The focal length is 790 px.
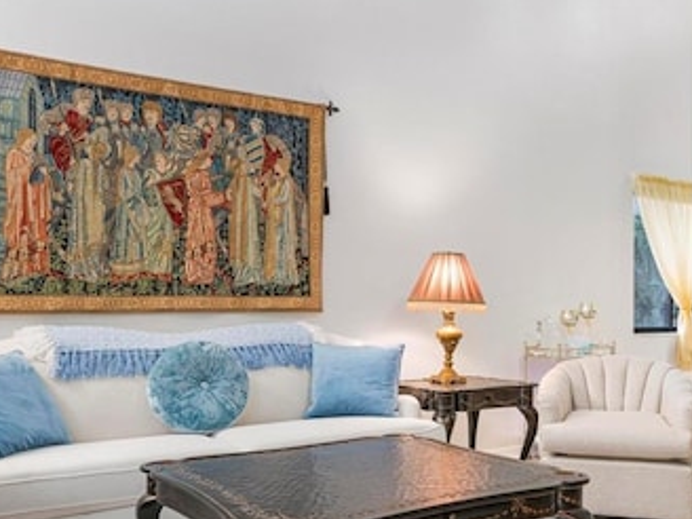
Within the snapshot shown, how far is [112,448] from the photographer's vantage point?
3.13 meters

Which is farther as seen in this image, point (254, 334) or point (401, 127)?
point (401, 127)

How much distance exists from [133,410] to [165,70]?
1.69 metres

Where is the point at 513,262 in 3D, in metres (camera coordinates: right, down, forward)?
(1.11, 0.02, 5.14)

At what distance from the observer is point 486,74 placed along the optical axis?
5.09 m

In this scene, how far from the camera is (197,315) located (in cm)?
412

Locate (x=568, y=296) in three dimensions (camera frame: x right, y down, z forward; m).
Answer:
(1.55, 0.26, 5.37)

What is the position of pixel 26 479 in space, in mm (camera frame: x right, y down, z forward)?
(-1087, 761, 2810)

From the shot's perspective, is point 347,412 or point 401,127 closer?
point 347,412

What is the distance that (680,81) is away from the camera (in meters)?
6.00

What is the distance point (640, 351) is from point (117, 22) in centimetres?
420

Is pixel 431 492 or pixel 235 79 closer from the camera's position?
pixel 431 492

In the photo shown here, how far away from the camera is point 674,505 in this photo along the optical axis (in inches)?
132

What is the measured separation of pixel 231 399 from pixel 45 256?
1090 millimetres

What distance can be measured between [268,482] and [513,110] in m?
3.56

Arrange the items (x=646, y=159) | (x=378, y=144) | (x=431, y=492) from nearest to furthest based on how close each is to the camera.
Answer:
1. (x=431, y=492)
2. (x=378, y=144)
3. (x=646, y=159)

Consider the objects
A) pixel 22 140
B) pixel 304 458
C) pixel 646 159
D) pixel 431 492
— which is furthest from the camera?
pixel 646 159

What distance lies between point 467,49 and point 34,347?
308 cm

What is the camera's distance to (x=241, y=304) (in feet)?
13.8

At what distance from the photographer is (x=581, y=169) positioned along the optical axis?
5.47 meters

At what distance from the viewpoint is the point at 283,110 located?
4360mm

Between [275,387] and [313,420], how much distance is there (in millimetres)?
271

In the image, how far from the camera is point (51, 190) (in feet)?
12.4
